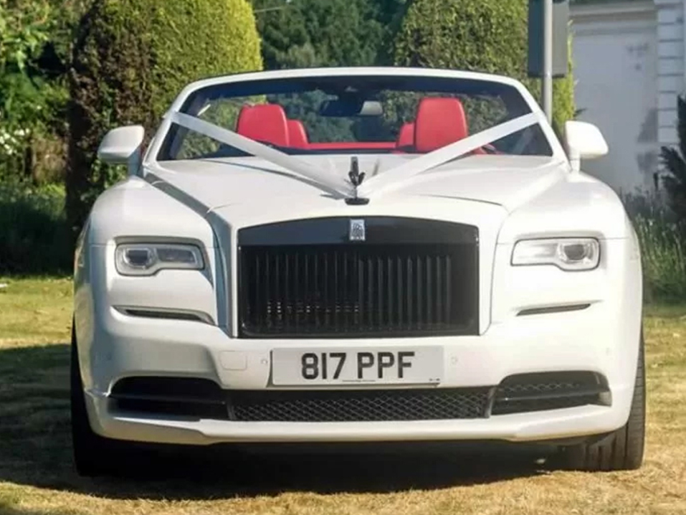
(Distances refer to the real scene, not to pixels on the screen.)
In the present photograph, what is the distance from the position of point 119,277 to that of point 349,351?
2.65 ft

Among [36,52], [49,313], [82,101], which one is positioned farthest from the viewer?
[36,52]

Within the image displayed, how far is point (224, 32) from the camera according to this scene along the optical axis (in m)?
15.5

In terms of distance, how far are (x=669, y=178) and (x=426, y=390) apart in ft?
29.2

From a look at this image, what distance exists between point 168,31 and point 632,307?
10.0 metres

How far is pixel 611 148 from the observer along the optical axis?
26.8 metres

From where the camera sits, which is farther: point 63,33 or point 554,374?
point 63,33

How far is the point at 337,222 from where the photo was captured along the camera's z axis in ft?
18.2

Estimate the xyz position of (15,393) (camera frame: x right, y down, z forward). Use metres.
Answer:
(-1.61, 0.67, 8.40)

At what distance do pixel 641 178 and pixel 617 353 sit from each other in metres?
21.4

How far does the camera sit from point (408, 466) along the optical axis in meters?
6.38

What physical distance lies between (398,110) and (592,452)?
8.32 ft

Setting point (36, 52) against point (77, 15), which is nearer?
point (36, 52)

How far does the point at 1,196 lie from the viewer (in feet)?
56.5

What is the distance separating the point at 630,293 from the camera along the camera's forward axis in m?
5.77

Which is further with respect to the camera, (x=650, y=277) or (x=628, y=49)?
(x=628, y=49)

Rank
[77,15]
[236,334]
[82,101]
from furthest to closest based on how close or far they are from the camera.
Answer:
[77,15]
[82,101]
[236,334]

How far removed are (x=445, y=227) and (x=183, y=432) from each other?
109cm

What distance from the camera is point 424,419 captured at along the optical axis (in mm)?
5548

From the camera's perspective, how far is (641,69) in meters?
26.5

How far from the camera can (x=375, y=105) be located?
7423 millimetres

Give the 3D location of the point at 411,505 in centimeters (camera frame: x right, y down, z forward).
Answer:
(22, 81, 562)

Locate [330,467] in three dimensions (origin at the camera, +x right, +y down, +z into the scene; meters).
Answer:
(-0.05, 0.78, 6.40)
